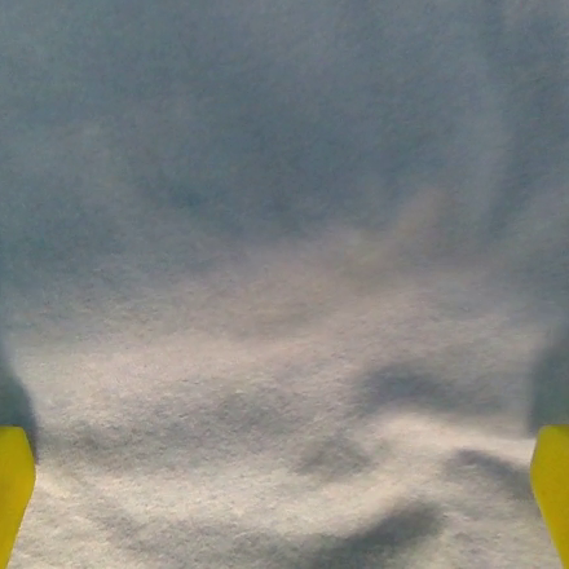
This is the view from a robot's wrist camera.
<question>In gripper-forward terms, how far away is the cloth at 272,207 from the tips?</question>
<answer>Approximately 0.016 m.</answer>
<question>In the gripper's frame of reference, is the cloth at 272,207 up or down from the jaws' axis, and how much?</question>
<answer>Up: 0.042 m.</answer>
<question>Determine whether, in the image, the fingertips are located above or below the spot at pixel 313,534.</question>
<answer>Above.</answer>
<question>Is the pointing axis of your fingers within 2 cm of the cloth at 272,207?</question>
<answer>No</answer>
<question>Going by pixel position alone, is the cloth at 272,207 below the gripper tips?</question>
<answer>No.</answer>
